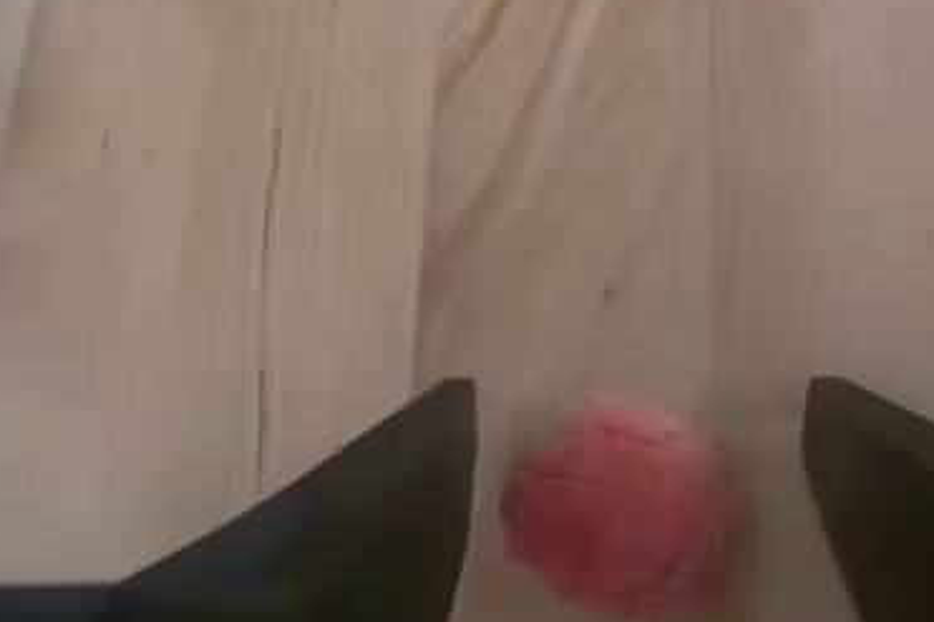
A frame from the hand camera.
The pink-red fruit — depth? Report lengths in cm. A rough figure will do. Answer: 9 centimeters
